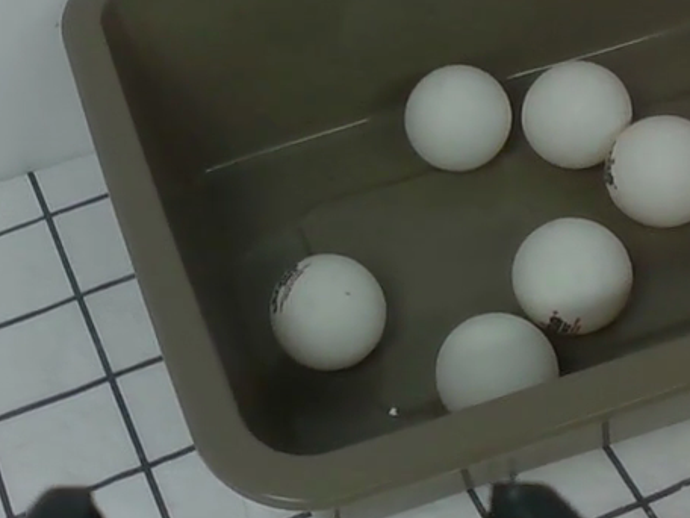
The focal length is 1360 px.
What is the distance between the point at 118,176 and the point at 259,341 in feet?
0.308

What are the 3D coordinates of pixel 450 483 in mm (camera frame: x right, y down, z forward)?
(34, 73, 444)

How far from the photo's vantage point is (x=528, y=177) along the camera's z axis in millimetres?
528

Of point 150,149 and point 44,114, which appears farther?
point 44,114

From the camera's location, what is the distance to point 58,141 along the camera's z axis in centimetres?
54.1

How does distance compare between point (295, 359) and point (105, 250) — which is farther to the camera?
point (105, 250)

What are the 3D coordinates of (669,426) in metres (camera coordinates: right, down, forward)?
(0.108, 0.056, 0.465)

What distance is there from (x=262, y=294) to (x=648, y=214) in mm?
142

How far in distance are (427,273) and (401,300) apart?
0.015m

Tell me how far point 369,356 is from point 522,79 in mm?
148

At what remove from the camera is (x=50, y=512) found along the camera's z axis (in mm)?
107

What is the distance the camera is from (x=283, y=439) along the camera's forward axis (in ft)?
1.507

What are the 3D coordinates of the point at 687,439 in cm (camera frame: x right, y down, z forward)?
(11.3, 6.0, 46.1)

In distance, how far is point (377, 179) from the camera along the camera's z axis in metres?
0.530

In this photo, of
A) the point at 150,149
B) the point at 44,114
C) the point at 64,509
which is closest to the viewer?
the point at 64,509

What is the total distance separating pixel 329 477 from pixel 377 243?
0.167m

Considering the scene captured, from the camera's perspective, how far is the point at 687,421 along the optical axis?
46.6 cm

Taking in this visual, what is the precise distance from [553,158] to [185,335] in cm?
19.0

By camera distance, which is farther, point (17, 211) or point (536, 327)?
point (17, 211)

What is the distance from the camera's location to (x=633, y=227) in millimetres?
510

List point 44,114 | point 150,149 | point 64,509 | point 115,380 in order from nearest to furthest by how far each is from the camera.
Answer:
point 64,509
point 150,149
point 115,380
point 44,114

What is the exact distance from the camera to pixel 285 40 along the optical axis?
0.511m

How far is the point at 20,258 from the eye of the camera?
51.8 cm
